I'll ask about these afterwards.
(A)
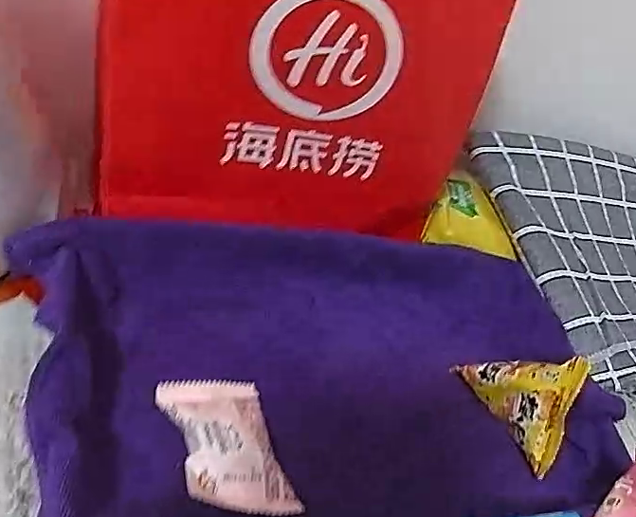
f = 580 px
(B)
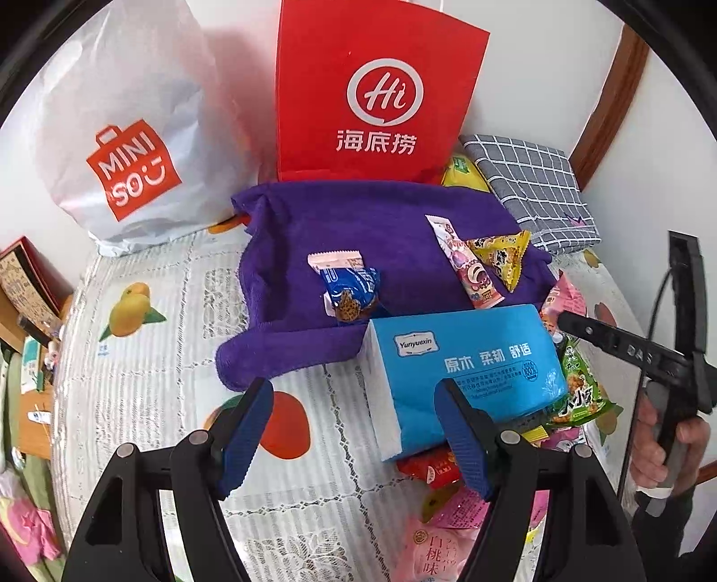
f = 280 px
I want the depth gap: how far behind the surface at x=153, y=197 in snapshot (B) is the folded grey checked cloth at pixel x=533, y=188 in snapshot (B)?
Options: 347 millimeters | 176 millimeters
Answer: 176 millimeters
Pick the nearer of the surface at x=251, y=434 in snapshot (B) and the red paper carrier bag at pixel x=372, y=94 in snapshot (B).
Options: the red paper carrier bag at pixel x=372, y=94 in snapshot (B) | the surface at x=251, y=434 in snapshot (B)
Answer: the surface at x=251, y=434 in snapshot (B)
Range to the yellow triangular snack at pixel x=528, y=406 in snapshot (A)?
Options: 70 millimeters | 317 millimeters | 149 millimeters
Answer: 317 millimeters
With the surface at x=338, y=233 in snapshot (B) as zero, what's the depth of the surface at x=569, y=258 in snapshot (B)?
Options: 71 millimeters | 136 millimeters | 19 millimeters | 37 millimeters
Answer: 71 millimeters
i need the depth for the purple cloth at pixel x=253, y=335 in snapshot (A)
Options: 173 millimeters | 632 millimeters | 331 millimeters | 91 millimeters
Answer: 331 millimeters
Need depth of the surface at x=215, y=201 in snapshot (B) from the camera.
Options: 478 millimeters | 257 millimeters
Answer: 257 millimeters
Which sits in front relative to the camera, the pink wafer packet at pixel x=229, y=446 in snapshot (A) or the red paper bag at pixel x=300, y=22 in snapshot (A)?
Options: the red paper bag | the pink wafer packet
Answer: the pink wafer packet
